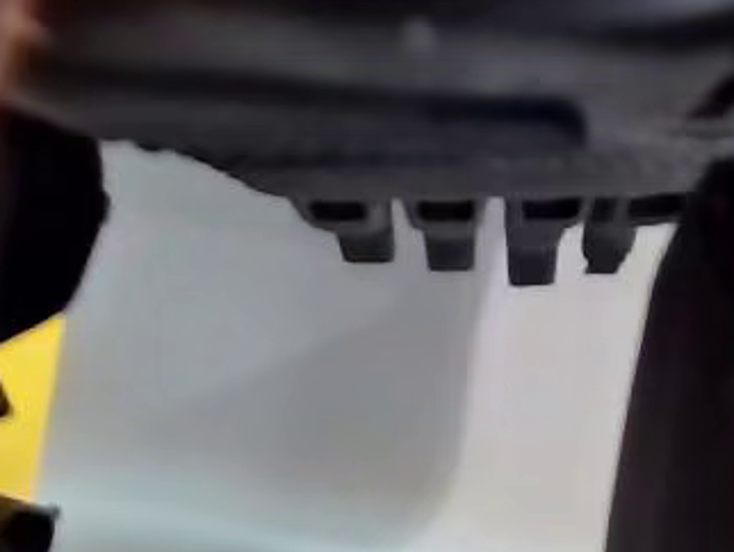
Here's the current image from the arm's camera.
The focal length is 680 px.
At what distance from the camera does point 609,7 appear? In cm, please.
That's 4.9 cm.
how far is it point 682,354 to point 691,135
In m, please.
About 0.021 m apart.
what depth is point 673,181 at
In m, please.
About 0.075 m from the camera.
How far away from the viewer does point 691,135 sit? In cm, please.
Roughly 6.1 cm.
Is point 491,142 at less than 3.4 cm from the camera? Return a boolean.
false
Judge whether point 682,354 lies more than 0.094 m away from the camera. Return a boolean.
false
